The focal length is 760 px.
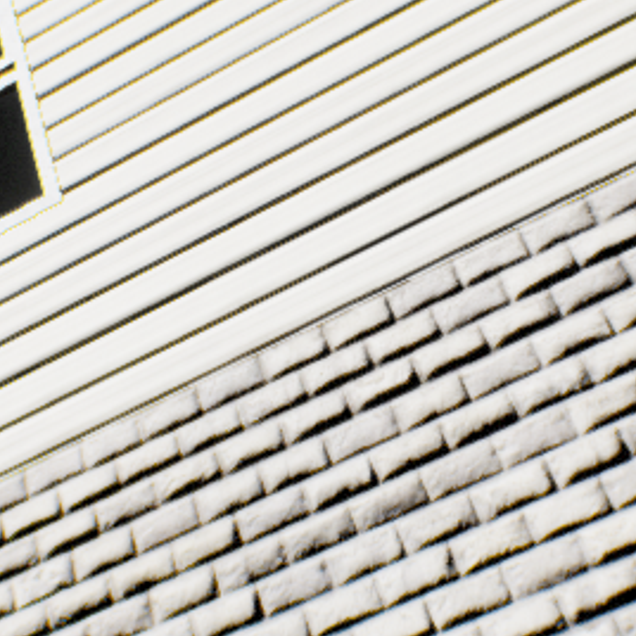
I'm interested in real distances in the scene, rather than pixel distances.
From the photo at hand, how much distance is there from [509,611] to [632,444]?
619mm

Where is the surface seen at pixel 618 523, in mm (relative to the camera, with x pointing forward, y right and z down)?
(2279, 898, 600)

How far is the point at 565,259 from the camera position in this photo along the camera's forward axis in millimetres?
2463

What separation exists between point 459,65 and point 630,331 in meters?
1.15

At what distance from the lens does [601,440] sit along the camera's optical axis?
2333mm

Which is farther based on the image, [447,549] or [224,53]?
[224,53]

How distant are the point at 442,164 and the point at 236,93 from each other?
94 centimetres

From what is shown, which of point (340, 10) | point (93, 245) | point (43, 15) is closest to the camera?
point (340, 10)

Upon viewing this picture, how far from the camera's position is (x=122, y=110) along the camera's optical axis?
323cm

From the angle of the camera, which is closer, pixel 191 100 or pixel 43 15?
pixel 191 100

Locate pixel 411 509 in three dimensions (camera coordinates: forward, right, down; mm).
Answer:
(2504, 309, 599)

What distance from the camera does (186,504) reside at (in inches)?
110

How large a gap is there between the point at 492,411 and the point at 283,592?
898 millimetres

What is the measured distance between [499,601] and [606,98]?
1.68m

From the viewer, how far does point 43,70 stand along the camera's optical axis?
11.3ft

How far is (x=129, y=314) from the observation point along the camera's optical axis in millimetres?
3021

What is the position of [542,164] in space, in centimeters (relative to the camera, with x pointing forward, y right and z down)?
(255, 78, -54)

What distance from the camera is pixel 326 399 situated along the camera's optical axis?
267 centimetres

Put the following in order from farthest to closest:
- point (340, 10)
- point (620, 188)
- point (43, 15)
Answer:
point (43, 15) > point (340, 10) > point (620, 188)

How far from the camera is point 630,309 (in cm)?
236

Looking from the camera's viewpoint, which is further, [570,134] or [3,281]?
[3,281]

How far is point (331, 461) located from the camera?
8.62ft

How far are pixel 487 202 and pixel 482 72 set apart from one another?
513 mm
